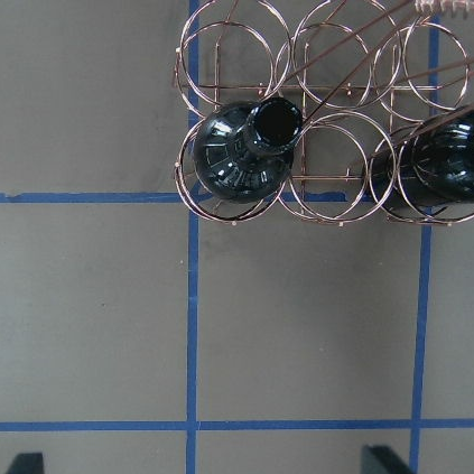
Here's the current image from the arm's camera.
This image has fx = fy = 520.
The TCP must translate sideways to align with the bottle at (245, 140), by 3.6cm right.
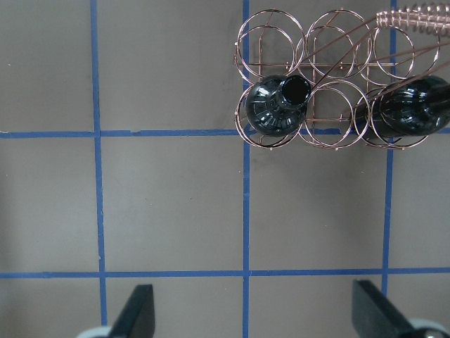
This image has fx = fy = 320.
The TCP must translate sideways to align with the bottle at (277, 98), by 3.5cm right.
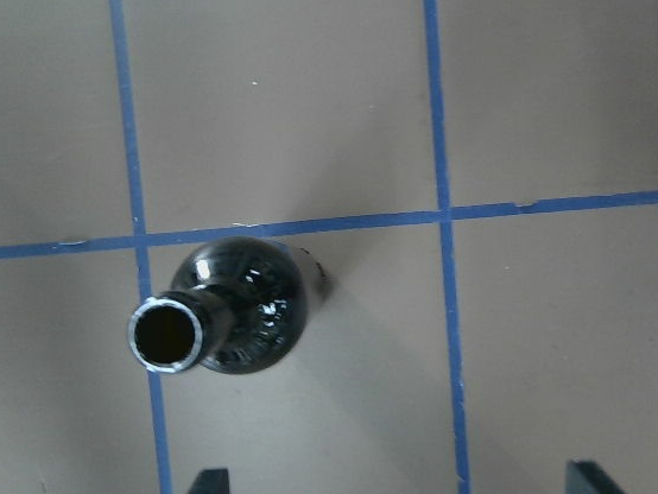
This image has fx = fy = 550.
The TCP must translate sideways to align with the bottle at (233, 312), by 6.2cm left.
